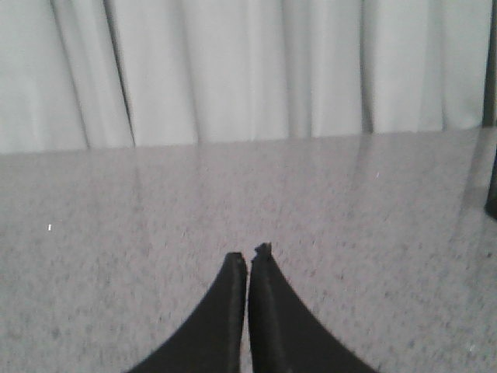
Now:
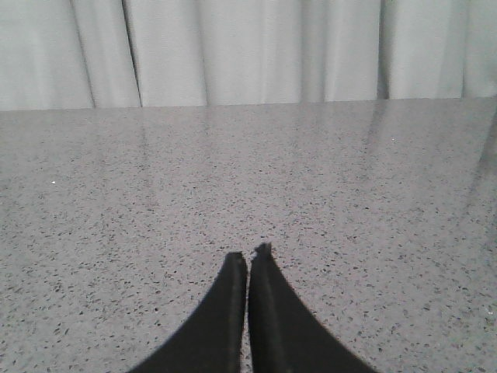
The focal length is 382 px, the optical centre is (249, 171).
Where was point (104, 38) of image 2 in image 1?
[99, 83]
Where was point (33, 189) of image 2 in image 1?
[30, 234]
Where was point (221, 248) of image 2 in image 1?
hidden
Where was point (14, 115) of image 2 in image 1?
[9, 158]
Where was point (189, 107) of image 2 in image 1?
[181, 146]
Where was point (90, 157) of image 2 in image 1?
[85, 200]
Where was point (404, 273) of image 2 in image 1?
[390, 311]
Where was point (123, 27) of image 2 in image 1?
[117, 73]
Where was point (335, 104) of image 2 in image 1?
[322, 140]
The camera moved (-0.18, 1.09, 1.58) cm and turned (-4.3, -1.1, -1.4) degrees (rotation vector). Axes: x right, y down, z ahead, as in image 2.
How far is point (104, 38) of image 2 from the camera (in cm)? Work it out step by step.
Match in image 1: (99, 83)
Lens distortion: small
With the camera's turn undone = (99, 83) rotated by (4.3, 1.1, 1.4) degrees = (107, 49)
Disparity in y = 49 - 38 = 11 px
Pixels from centre = 49 - 171 = -122 px
Depth = (focal length * move down - pixels from centre * move ahead) / disparity = (382 * 1.09 - (-122) * 1.58) / 11 = (416.38 - (-192.76)) / 11 = 609.14 / 11 = 55.4 cm
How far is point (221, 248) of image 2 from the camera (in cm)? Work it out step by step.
Match in image 1: hidden, so can't triangulate
Estimated depth ~ 27.2 cm
